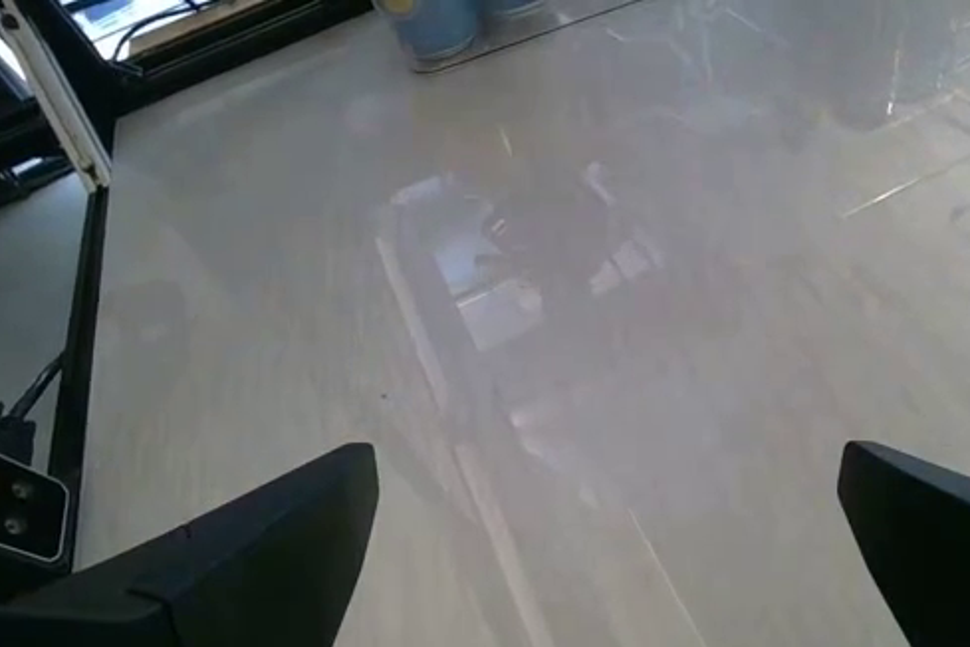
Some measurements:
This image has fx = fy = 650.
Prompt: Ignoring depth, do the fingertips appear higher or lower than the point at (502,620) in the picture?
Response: In the picture, the fingertips appear higher than the point at (502,620).

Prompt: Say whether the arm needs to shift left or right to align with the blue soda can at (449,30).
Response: The blue soda can at (449,30)? left.

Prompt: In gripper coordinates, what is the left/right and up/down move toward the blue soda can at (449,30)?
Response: You'd move 8.8 cm to the left and 11.5 cm up.

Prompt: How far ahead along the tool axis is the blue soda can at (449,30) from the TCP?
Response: 42.1 cm from the fingertips.

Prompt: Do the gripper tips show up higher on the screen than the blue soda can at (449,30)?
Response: No.

